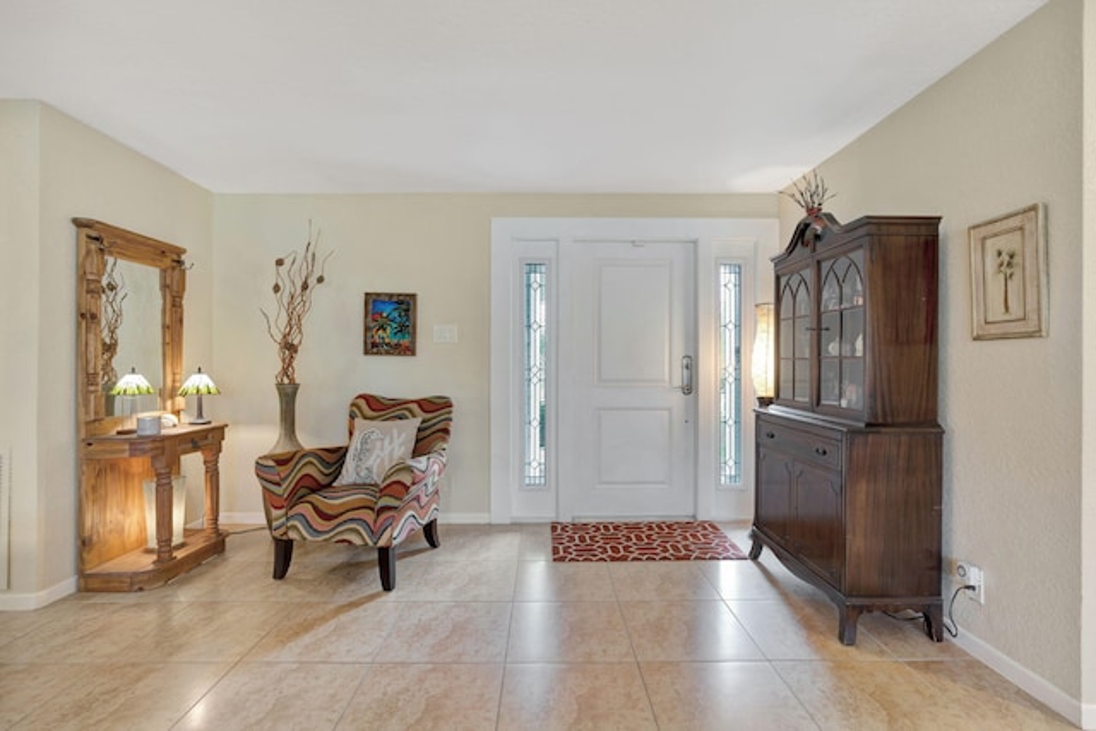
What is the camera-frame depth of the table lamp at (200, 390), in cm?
354.9
